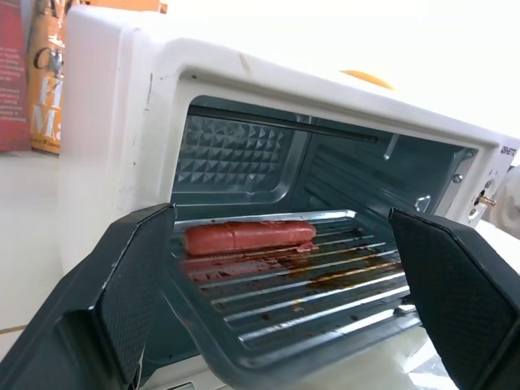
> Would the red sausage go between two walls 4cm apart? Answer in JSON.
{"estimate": true}
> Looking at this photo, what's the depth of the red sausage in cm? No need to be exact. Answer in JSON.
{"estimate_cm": 24}
